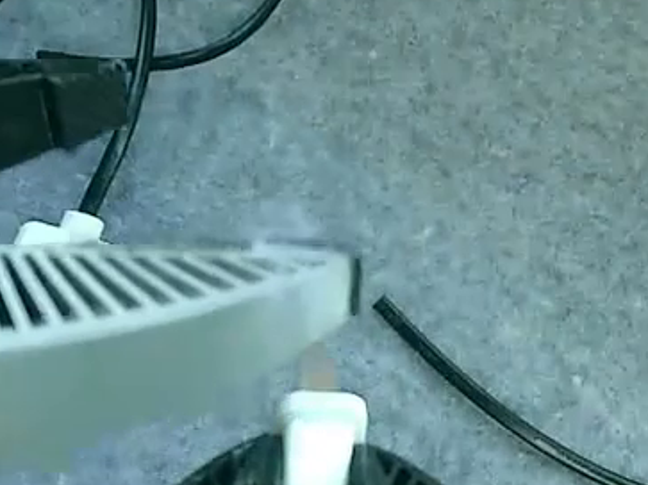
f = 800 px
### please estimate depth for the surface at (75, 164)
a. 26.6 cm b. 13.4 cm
a

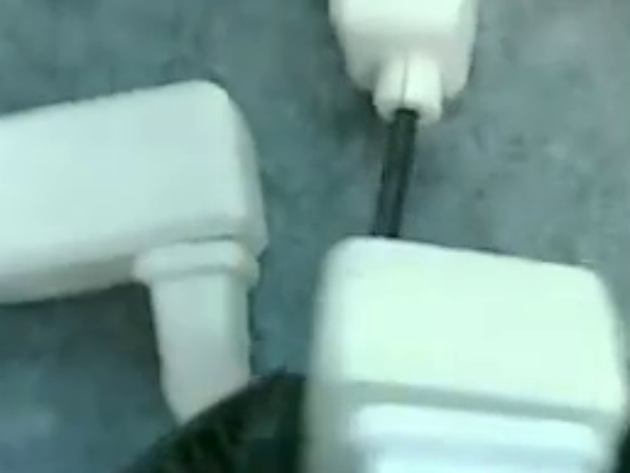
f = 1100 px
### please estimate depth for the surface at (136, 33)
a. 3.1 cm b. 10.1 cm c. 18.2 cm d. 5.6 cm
c

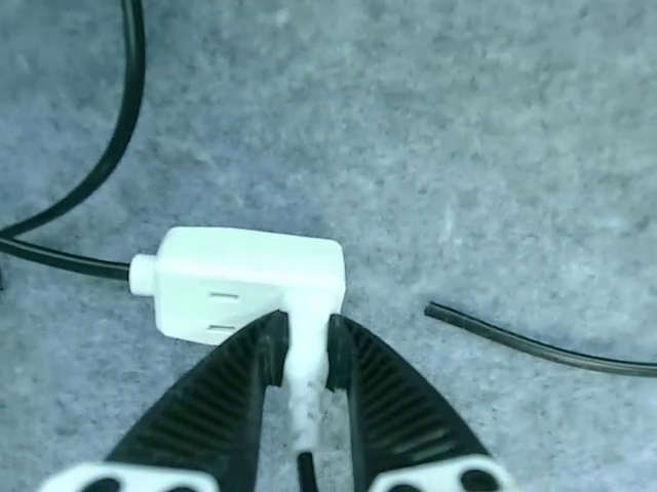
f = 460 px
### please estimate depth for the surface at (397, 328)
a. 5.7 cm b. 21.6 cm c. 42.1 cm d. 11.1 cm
d

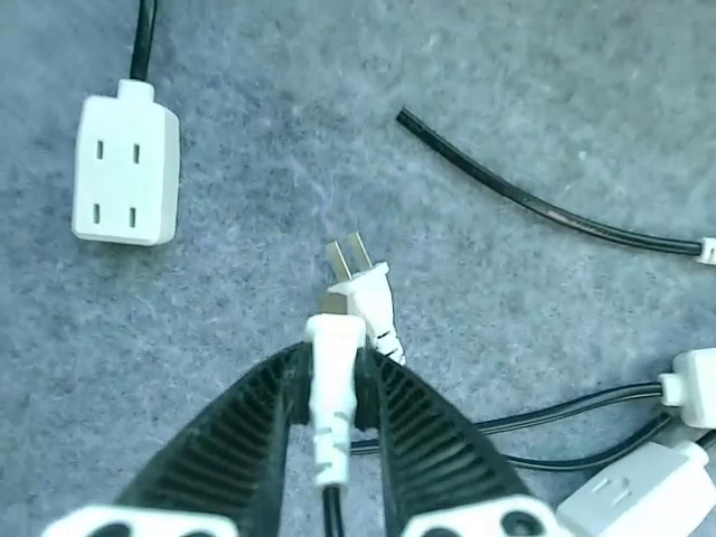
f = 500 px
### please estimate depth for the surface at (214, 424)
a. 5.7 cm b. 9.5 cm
b

